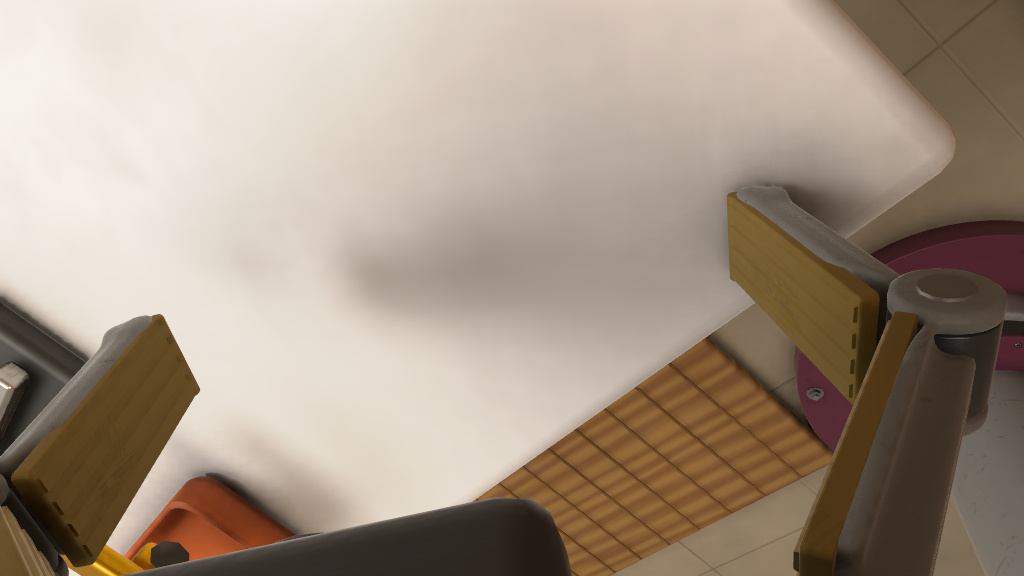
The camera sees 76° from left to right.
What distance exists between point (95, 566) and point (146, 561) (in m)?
0.01

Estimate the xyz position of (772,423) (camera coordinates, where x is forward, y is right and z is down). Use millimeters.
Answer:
(1149, 453, 236)

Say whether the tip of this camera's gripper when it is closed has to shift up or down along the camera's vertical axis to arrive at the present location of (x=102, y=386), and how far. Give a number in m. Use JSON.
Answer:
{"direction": "down", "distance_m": 0.019}

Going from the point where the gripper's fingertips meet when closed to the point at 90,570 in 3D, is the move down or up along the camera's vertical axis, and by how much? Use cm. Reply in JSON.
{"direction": "down", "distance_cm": 9.1}

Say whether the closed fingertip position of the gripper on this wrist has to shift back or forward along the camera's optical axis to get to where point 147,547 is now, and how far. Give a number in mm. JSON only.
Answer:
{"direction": "forward", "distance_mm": 57}

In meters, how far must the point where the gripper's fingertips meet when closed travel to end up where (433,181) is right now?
0.04

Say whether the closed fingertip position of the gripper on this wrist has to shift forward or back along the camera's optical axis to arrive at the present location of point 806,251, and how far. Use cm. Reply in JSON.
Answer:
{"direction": "back", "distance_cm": 4.0}

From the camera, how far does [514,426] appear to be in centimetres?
22.7

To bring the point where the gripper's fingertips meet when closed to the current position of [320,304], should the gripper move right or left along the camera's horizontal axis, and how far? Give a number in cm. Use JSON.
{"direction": "left", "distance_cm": 4.8}

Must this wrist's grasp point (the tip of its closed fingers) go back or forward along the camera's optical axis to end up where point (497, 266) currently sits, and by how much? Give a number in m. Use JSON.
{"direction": "forward", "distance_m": 0.023}

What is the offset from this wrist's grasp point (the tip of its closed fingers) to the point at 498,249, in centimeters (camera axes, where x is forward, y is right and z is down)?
(2.0, 1.1, -1.3)

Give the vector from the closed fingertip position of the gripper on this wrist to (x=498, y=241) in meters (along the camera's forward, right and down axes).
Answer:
(0.019, 0.011, -0.015)

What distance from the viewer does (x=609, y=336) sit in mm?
199

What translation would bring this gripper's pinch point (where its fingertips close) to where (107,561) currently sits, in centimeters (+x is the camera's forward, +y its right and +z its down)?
(4.5, -11.8, 8.8)

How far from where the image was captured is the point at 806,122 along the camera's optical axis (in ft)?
0.51

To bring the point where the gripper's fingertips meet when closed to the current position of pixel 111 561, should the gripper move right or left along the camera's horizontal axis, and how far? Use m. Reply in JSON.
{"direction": "left", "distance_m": 0.117}

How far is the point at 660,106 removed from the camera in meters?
0.16

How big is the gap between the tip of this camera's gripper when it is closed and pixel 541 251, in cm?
3.1
